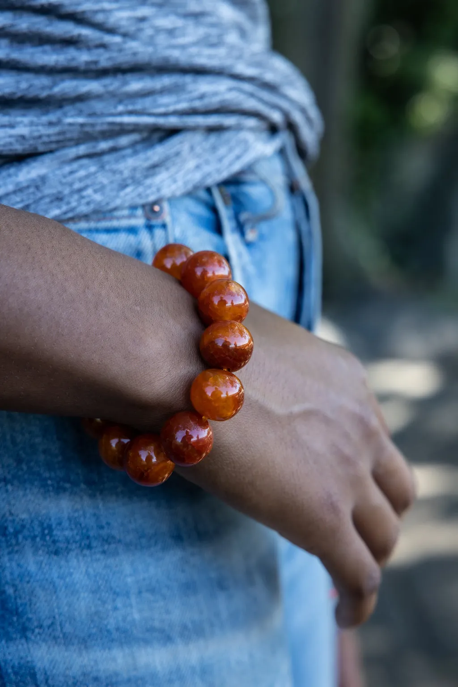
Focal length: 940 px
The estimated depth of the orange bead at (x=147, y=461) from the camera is 0.346 m.
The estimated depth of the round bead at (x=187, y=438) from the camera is 0.334 m.
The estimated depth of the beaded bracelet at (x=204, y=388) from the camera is 0.337 m.
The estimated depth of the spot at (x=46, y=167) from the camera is 0.369 m.
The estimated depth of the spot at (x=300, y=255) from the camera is 0.473 m.
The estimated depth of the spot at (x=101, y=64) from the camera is 0.378 m.
